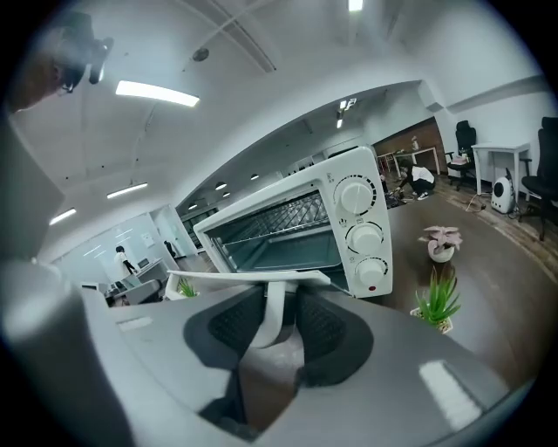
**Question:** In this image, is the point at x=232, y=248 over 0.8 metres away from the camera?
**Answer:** No

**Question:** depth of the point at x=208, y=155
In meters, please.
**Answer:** 2.89 metres

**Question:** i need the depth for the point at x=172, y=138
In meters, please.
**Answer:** 2.59 metres

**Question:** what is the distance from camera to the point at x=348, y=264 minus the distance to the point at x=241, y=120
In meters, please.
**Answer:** -2.14 metres

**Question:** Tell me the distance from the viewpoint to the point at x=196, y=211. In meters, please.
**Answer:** 4.95 metres

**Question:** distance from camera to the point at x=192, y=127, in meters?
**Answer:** 2.53 metres

